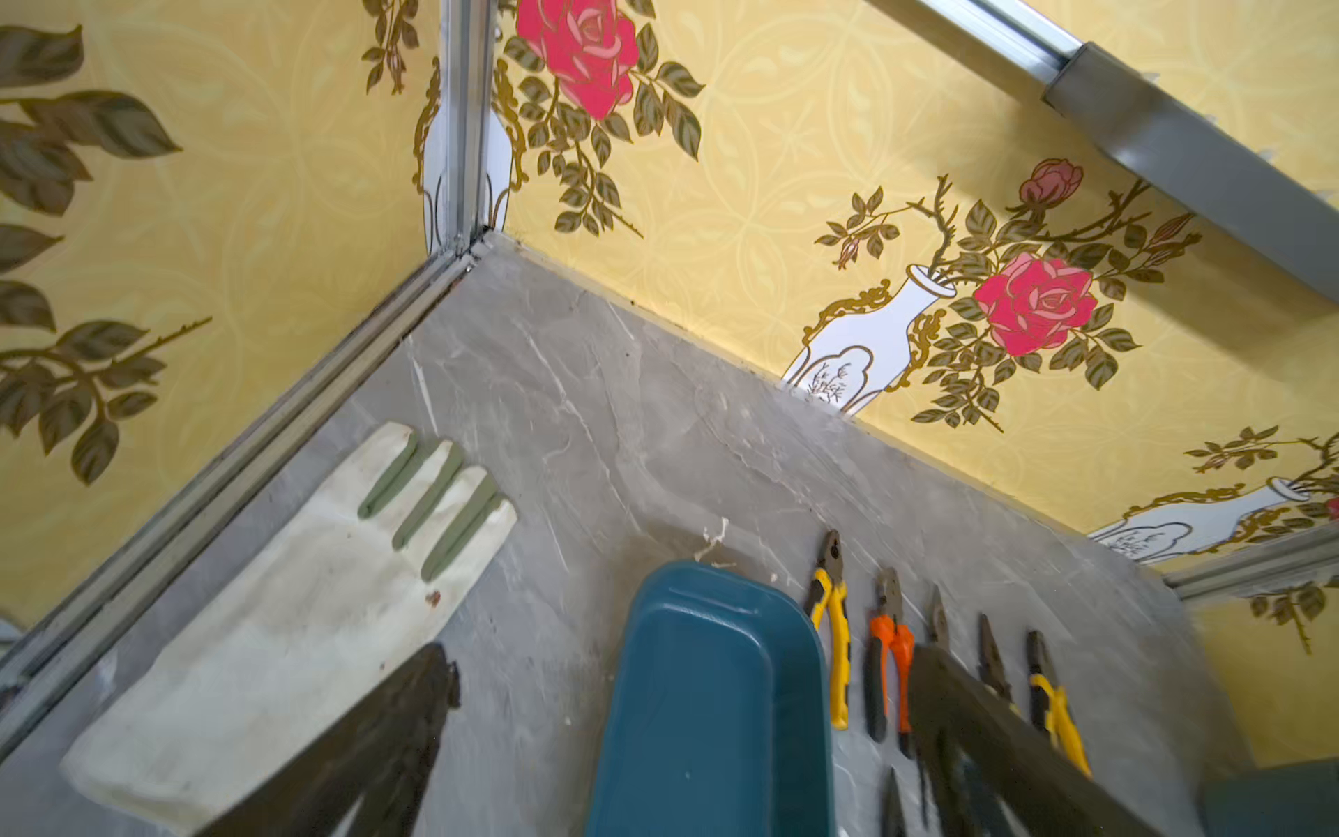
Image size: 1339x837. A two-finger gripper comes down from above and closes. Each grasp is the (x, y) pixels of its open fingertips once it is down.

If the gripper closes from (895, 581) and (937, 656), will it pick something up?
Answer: No

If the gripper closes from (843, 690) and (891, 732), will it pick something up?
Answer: No

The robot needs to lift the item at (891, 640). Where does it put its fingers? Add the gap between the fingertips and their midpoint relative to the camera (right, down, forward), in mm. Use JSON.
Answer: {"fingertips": [[858, 628], [902, 663]], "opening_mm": 52, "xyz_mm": [205, 225, 465]}

